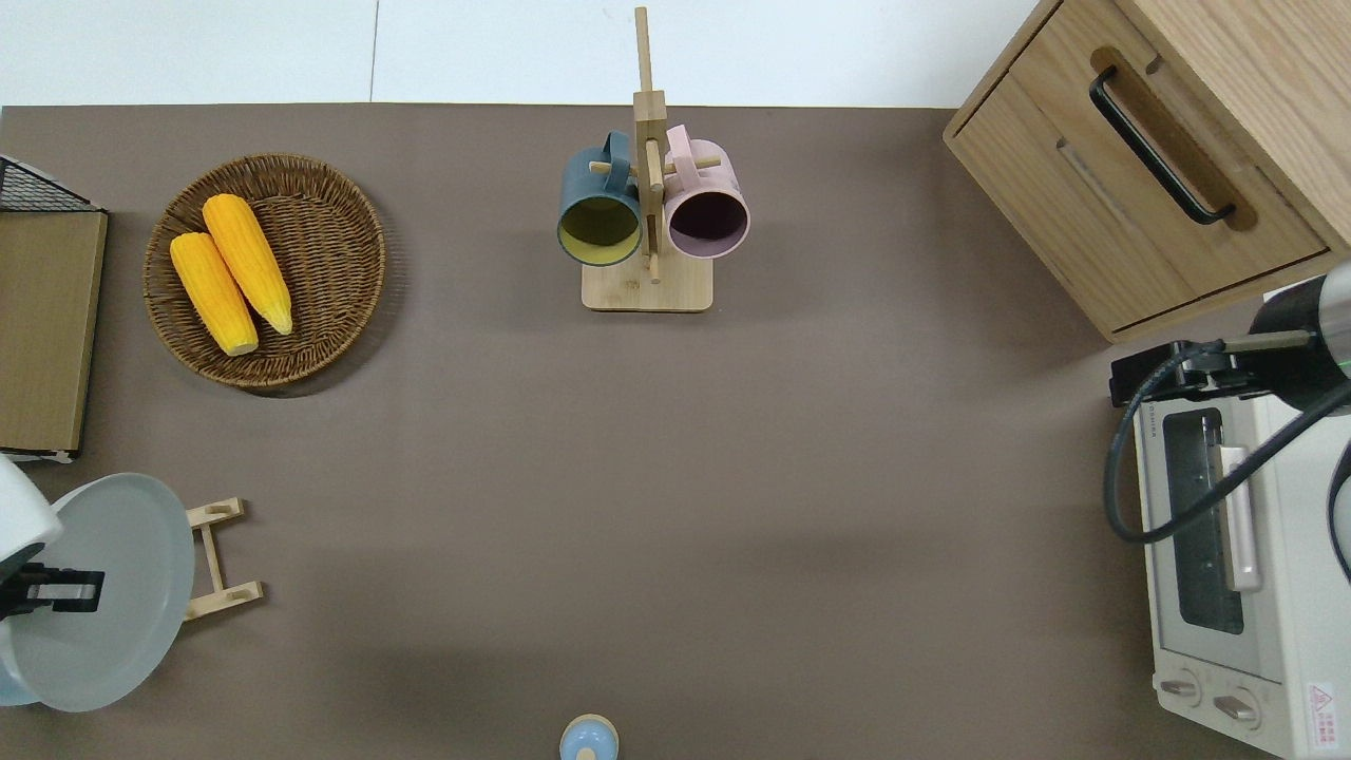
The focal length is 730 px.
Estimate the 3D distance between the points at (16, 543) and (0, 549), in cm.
0.6
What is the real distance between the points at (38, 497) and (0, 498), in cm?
1.5
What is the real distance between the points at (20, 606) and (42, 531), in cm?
9.5
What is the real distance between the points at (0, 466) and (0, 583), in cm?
8.3
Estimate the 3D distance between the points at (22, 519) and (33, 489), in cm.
1.9
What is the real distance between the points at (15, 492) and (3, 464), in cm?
1.8
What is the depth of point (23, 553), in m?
0.380
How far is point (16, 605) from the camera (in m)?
0.429
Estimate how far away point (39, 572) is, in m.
0.480
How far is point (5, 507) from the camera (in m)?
0.375
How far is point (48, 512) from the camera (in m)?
0.386
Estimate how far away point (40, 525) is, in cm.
38.0
